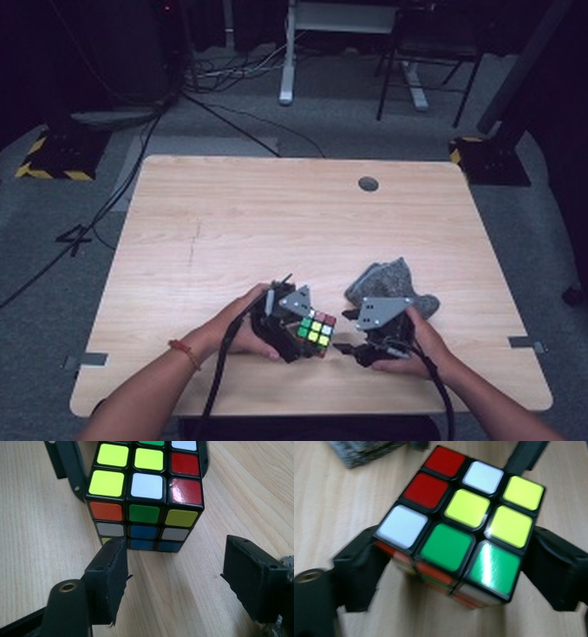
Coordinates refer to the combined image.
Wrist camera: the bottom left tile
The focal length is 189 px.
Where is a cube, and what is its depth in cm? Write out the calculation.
Pixel: (144, 488)
Edge pixels: (87, 491), (202, 491)
Size in pixels = 202 − 87 = 115 px
Physical size ≈ 4.6 cm
Distance from the camera = focal length × physical size ÷ size in pixels = 189 × 4.6 ÷ 115 = 7.6 cm
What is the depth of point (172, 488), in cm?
7.6
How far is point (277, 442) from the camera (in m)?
0.219
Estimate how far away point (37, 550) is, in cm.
12.5
